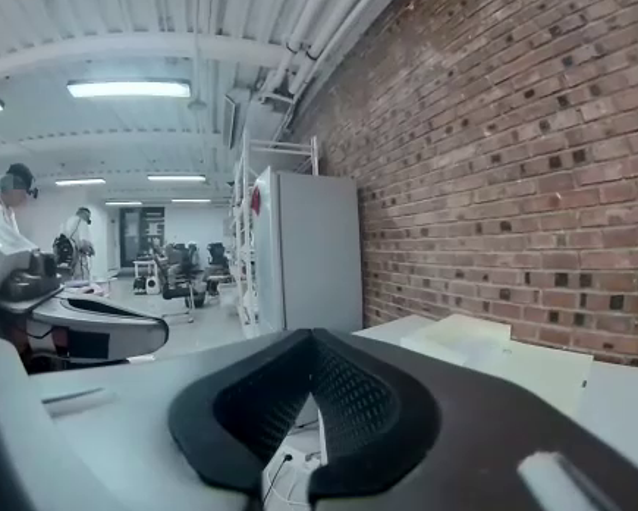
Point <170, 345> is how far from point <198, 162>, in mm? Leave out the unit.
3318

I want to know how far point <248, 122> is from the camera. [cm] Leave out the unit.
227.1

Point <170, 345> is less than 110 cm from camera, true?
no

